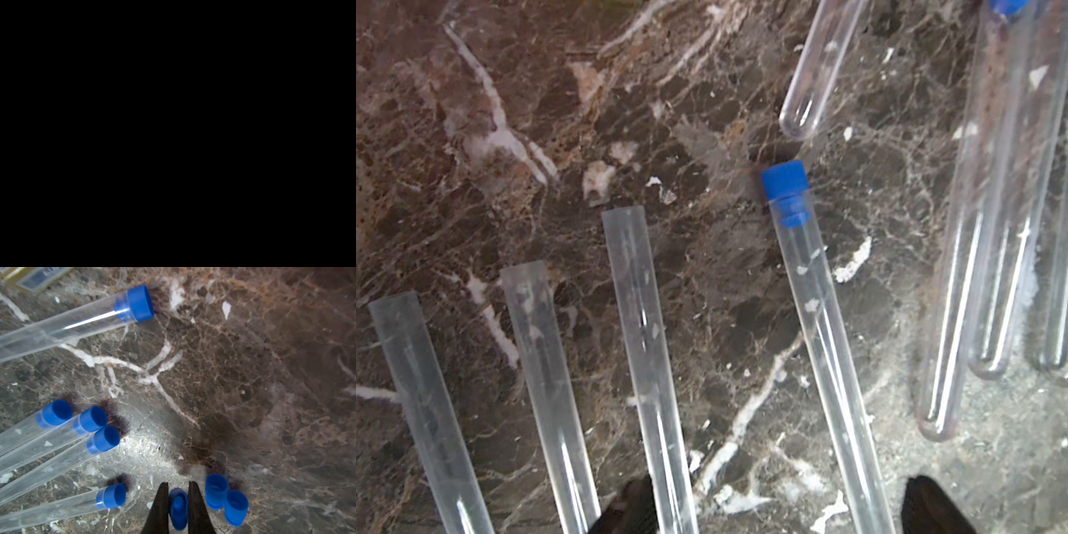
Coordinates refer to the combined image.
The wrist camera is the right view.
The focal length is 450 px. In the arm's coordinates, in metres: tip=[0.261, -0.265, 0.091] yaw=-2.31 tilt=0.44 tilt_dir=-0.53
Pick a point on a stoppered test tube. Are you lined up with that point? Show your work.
Stoppered test tube: pixel (824, 353)
Going straight down, the gripper lands at: (793, 376)
Offset right in the picture: about 0.012 m
Offset up in the picture: about 0.009 m
Picture right, in the arm's axes = (cos(yaw), sin(yaw)) = (cos(-2.31), sin(-2.31)) = (-0.674, -0.739)
Picture up, in the arm's axes = (-sin(yaw), cos(yaw)) = (0.739, -0.674)
Move = offset right * picture right + offset up * picture up = 0.012 * (-0.674, -0.739) + 0.009 * (0.739, -0.674) = (-0.001, -0.015) m
Target = tip + move = (0.261, -0.265) + (-0.001, -0.015) = (0.260, -0.280) m
Length of the move = sqrt((-0.001)^2 + (-0.015)^2) = 0.015 m
Lined up (within 0.02 m)? 0.015 < 0.02, so yes
